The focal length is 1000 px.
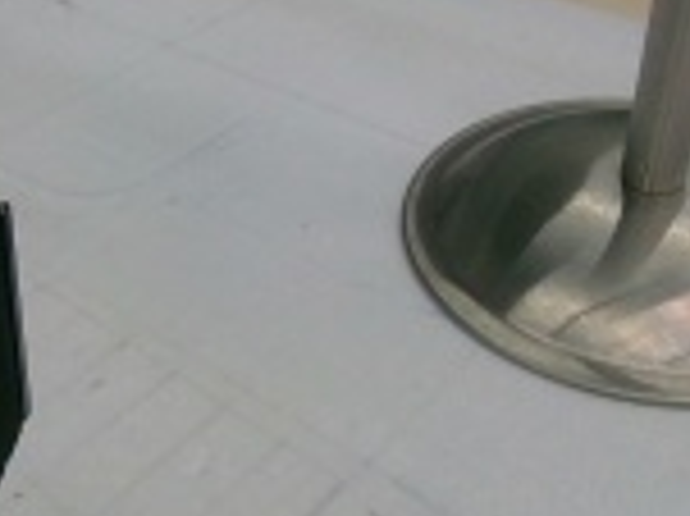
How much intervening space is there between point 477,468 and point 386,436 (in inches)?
0.93

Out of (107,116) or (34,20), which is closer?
(107,116)

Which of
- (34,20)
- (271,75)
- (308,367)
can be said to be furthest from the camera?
(34,20)

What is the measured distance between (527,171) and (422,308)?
0.068m

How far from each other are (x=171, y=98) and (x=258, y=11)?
80mm

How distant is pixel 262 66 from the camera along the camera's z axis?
1.311ft

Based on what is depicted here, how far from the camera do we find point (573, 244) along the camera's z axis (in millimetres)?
294

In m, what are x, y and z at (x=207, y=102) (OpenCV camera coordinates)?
(-0.053, -0.060, 0.379)

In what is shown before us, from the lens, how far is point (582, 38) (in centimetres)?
41.0

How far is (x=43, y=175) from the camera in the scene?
0.343 metres

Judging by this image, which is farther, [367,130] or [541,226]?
[367,130]

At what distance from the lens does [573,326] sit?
0.273 m

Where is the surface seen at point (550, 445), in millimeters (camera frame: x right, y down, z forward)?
(50, 45, 248)

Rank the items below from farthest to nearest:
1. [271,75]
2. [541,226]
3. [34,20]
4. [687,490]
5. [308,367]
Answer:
[34,20]
[271,75]
[541,226]
[308,367]
[687,490]

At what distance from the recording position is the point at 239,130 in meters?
0.363

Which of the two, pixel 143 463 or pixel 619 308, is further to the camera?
pixel 619 308

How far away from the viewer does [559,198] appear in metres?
0.310

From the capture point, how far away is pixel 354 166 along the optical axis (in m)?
0.342

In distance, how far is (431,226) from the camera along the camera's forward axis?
31.0 centimetres

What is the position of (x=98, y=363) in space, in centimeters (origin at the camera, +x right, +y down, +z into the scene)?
(-6.8, 2.9, 27.2)

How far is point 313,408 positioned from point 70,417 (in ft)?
0.207
